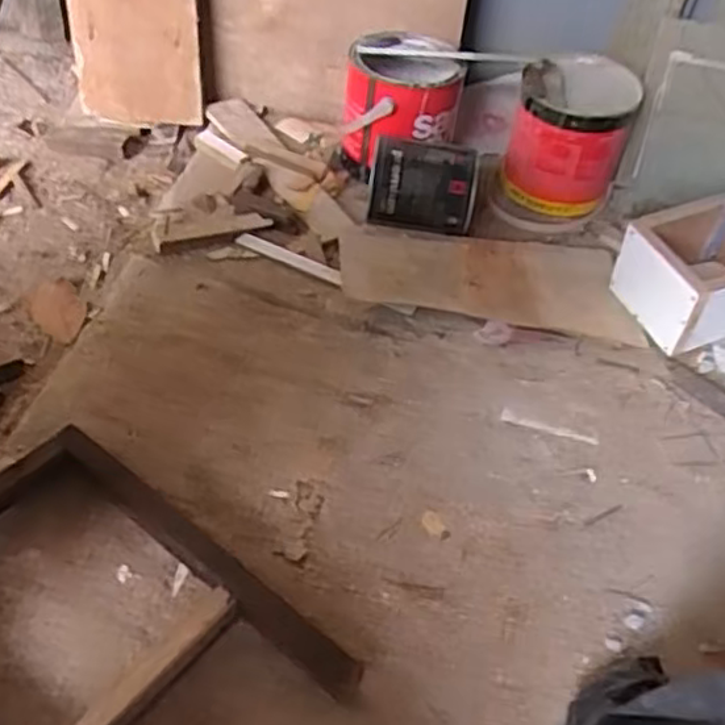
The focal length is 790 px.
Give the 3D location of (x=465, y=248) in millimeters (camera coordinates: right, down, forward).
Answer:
(124, -138, 957)

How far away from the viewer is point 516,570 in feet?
2.265

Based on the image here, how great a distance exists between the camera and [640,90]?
0.999 meters

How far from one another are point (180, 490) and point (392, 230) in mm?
415

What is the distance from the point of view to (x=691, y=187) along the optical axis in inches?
41.19

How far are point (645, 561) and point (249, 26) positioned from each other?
86.9cm

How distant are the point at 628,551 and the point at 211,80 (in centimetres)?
83.4

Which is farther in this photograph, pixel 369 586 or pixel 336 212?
pixel 336 212

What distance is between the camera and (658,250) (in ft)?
2.801

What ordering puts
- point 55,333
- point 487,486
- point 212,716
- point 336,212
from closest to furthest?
point 212,716, point 487,486, point 55,333, point 336,212

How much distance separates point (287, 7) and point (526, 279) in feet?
1.727

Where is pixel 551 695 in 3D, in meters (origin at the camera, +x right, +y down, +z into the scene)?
(0.145, 0.255, 0.617)

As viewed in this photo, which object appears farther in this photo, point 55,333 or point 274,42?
point 274,42

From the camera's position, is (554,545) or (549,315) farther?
(549,315)

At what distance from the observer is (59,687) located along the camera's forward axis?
22.83 inches

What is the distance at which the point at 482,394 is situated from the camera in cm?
82.6

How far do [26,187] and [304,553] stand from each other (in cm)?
66.7

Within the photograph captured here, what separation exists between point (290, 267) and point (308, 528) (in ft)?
1.150

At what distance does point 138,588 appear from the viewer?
0.640 metres

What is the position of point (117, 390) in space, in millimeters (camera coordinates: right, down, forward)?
(-240, 27, 779)

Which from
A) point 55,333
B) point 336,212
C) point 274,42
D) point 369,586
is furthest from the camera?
point 274,42

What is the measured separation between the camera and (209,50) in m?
1.107

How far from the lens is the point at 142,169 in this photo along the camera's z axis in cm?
111.4
